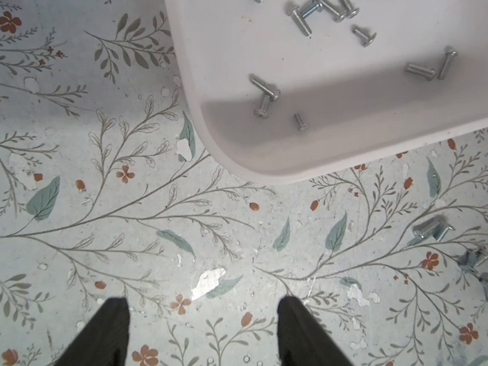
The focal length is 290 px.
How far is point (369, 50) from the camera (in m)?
0.230
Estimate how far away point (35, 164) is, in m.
0.209
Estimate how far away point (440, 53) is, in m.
0.236
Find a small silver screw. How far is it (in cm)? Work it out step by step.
Location: (415, 69)
Edges: (405, 66), (435, 76)
Span in pixels = √((435 - 405)² + (76 - 66)²) = 32 px
True span ≈ 2.5 cm
Distance from the camera = focal length · true span / span in pixels = 290 · 2.5 / 32 = 22.7 cm
